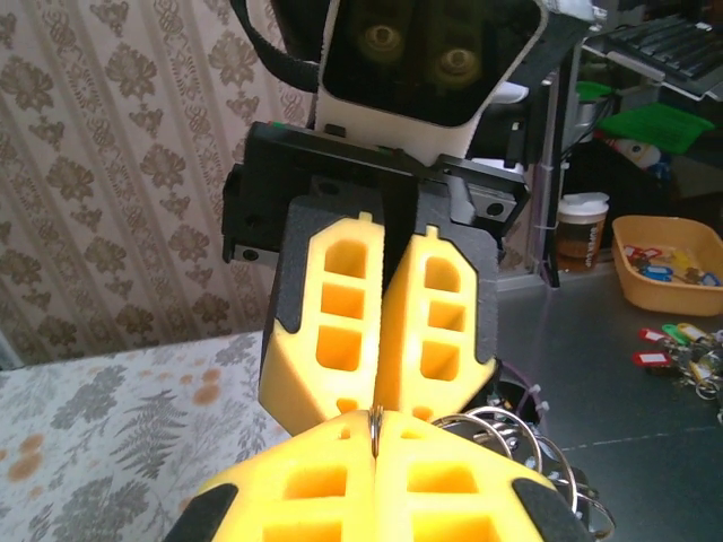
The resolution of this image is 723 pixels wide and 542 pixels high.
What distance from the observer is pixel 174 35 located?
58.9cm

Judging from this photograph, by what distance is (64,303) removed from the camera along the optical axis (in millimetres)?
776

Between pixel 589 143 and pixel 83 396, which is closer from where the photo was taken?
pixel 83 396

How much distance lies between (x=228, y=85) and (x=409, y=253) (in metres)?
0.607

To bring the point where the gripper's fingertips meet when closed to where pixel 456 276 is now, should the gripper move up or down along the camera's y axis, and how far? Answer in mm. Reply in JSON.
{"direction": "up", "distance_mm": 33}

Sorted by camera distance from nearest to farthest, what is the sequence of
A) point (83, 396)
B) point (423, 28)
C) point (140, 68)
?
point (423, 28) → point (140, 68) → point (83, 396)

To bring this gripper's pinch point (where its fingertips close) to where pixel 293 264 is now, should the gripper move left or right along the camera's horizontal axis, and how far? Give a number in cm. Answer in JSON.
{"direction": "left", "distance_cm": 2.0}

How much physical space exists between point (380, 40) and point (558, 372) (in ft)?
2.060

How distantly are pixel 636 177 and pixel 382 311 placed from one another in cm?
118.3

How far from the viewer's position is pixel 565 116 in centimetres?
67.4

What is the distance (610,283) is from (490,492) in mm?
845

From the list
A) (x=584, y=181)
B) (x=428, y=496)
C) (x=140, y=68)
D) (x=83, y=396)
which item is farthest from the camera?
(x=584, y=181)

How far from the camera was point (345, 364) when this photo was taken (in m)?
0.112

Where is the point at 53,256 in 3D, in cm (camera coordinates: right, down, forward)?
(-52.1, -2.5, 72.8)

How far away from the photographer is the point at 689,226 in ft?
2.698

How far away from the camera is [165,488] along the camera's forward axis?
1.740 ft

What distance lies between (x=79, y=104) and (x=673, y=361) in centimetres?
91.0

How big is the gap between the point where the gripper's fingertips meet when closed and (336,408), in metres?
0.010

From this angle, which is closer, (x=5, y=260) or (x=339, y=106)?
(x=339, y=106)

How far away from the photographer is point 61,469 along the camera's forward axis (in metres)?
0.569

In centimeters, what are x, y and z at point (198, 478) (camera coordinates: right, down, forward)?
(-20.6, 25.5, 53.8)

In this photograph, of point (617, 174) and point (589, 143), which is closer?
point (617, 174)

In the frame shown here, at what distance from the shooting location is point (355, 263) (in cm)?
12.0

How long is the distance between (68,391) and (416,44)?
2.640ft

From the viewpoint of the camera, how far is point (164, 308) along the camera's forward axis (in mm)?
805

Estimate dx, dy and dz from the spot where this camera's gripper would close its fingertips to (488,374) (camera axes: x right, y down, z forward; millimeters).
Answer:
(30, -8, 18)

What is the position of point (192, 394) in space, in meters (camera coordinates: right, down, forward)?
(-0.261, 0.186, 0.662)
